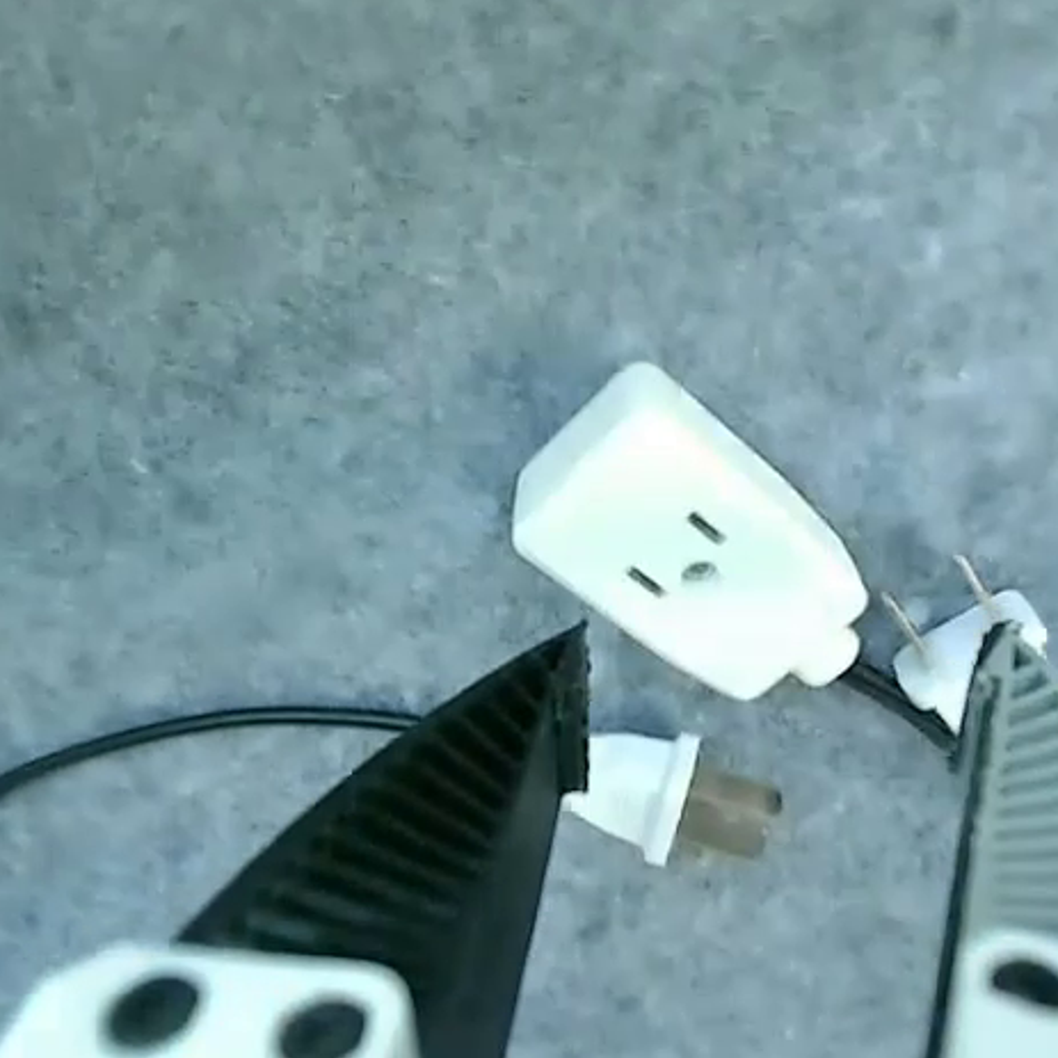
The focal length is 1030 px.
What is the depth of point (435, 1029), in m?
0.08
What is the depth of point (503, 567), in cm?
17.0
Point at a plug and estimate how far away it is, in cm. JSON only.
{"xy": [647, 508], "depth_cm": 14.0}
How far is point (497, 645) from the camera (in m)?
0.17
